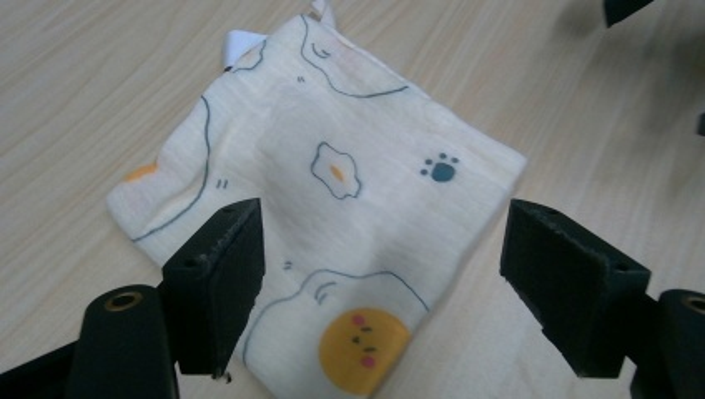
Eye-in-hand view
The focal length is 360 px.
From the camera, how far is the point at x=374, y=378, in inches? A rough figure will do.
5 inches.

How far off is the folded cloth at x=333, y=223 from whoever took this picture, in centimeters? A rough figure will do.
15 centimeters.

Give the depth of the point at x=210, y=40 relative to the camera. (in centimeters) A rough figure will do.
22 centimeters.

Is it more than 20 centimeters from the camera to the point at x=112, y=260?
Nope.

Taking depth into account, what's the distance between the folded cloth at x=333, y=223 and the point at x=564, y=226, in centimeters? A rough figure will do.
9 centimeters.

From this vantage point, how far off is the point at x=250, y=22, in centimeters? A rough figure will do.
23 centimeters.

